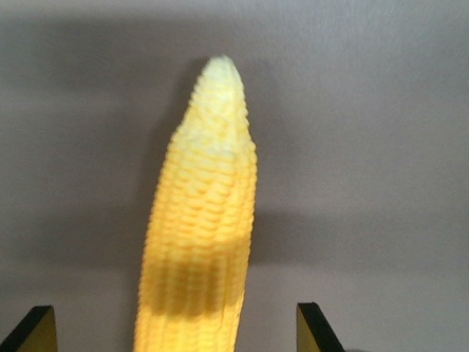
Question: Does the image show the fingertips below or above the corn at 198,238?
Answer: below

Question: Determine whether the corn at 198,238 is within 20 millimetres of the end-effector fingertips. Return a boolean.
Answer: false

